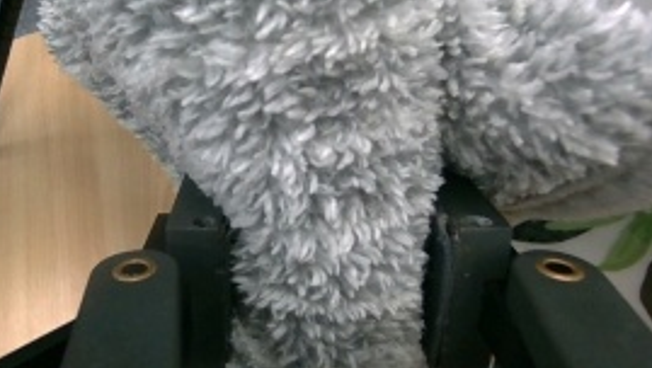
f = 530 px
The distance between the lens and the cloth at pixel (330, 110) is 7.4 centimetres.
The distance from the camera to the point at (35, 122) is 36.3 centimetres.
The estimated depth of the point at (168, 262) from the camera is 7.3 centimetres.
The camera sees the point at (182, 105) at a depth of 7.6 centimetres.
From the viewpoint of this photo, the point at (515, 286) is 7.5 centimetres away.
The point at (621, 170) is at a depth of 8.4 centimetres.
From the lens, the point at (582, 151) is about 8.0 centimetres away.
